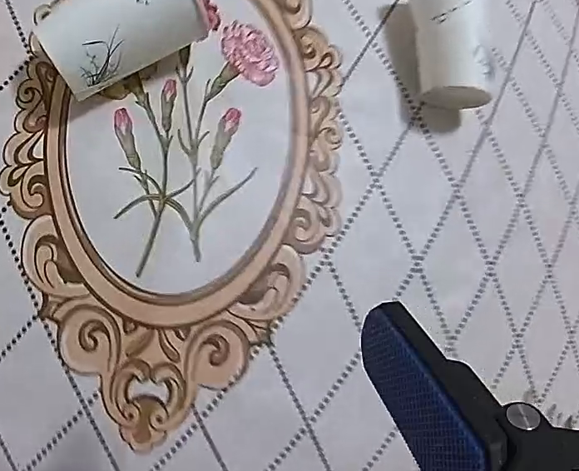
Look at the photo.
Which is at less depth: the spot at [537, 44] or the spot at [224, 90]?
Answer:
the spot at [224, 90]
